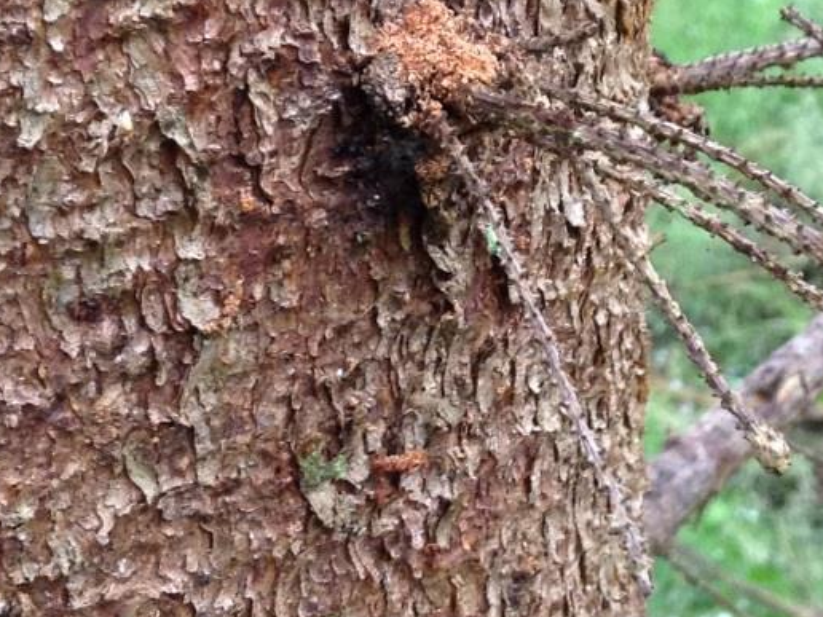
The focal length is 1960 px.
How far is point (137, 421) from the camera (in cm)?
51.8
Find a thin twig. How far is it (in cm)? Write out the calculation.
Pixel: (552, 353)
Opposite edges: (442, 118), (648, 592)
Size in pixels = √((648 - 442)² + (592 - 118)²) = 517 px
Real size ≈ 13.0 cm
Depth = focal length × real size / size in pixels = 1960 × 13.0 / 517 = 49.3 cm
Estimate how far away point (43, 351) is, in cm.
50.9
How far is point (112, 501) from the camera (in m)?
0.520
